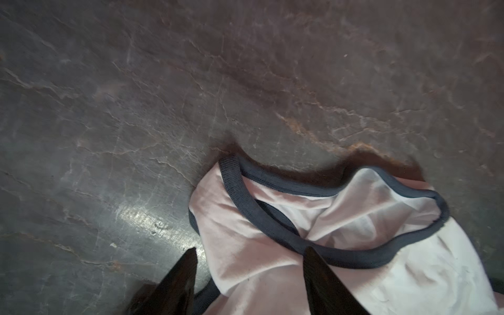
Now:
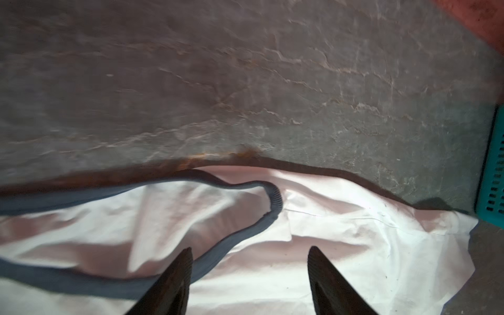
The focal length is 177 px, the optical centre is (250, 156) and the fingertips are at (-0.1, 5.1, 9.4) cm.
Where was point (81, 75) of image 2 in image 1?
[330, 46]
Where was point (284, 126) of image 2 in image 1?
[427, 153]
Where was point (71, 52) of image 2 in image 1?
[332, 27]
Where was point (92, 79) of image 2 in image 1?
[335, 52]
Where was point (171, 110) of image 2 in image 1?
[366, 101]
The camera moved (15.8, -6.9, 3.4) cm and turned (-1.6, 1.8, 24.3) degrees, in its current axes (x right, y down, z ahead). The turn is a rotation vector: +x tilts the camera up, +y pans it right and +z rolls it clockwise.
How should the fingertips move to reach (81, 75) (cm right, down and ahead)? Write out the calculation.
In image 1: (330, 46)
Lens distortion: small
Corrected for the turn = (330, 46) rotated by (1.6, -1.8, -24.3) degrees = (271, 18)
Parallax in x = 271 - 81 = 190 px
Pixels from centre = 271 - 250 = 21 px
Depth = (focal length × move right - pixels from centre × move ahead) / parallax = (177 × 15.8 - 21 × 3.4) / 190 = (2796.6 - 71.4) / 190 = 2725.2 / 190 = 14.3 cm
Right of the camera ≈ -13.6 cm
Down from the camera ≈ -6.2 cm
From the fingertips = (right, down, depth) - fingertips = (-13.6, -6.2, 14.3) - (-0.1, 5.1, 9.4) = (-13.5, -11.3, 4.9) cm
Would closing now pinch that exact spot? no
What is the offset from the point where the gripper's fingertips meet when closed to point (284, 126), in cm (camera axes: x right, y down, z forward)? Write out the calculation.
In image 1: (427, 153)
Lens distortion: small
Corrected for the turn = (427, 153) rotated by (1.6, -1.8, -24.3) degrees = (400, 79)
Parallax in x = 400 - 284 = 116 px
Pixels from centre = 400 - 250 = 150 px
Depth = (focal length × move right - pixels from centre × move ahead) / parallax = (177 × 15.8 - 150 × 3.4) / 116 = (2796.6 - 510) / 116 = 2286.6 / 116 = 19.7 cm
Right of the camera ≈ 3.9 cm
Down from the camera ≈ -3.2 cm
From the fingertips = (right, down, depth) - fingertips = (3.9, -3.2, 19.7) - (-0.1, 5.1, 9.4) = (4.0, -8.3, 10.3) cm
Would closing now pinch that exact spot? no
